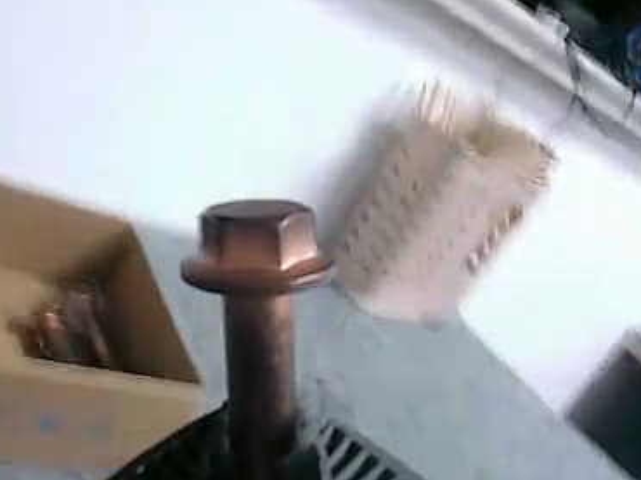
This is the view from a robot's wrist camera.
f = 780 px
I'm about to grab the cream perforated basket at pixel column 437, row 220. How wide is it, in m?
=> 0.116 metres.
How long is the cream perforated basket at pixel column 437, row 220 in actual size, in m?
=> 0.178 metres.
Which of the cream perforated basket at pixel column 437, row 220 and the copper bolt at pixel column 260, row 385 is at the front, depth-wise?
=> The copper bolt.
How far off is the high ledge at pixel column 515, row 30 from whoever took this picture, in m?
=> 0.545 metres.
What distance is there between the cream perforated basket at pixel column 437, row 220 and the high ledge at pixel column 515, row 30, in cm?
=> 14.0 centimetres.
